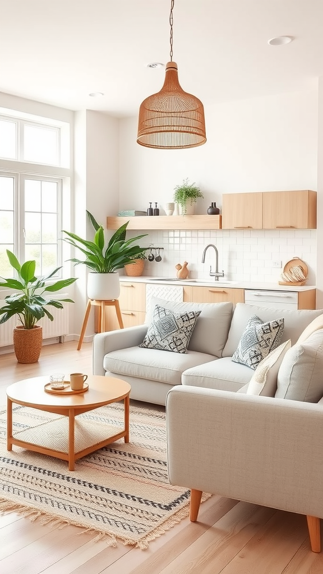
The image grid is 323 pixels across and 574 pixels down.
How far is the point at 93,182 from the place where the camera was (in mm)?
7227

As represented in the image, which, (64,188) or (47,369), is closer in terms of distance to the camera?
(47,369)

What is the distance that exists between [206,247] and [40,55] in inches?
115

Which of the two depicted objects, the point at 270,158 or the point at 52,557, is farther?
the point at 270,158

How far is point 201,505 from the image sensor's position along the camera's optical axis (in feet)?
9.08

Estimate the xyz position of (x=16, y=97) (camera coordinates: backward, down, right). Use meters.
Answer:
(-6.40, -2.24, -1.71)

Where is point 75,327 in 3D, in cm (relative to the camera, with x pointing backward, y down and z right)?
(-736, 55, -116)

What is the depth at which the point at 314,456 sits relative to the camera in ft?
7.28

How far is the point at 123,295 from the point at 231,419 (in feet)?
15.3

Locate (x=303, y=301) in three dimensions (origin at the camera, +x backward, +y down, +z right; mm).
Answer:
(-5586, 147, 1462)

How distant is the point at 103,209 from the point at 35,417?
12.9 feet

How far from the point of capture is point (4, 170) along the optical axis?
6.34 metres

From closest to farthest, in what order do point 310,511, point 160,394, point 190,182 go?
point 310,511 → point 160,394 → point 190,182

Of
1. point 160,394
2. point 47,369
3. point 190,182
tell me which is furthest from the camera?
point 190,182

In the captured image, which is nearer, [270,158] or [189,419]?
[189,419]

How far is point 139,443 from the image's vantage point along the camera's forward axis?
11.8 ft

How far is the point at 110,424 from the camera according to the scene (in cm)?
390

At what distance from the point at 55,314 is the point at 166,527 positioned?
15.5ft

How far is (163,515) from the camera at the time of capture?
104 inches

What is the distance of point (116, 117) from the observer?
24.7ft

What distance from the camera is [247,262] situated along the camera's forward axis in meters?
6.59

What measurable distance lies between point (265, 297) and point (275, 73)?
2.27 meters

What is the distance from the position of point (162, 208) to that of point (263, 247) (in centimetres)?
159
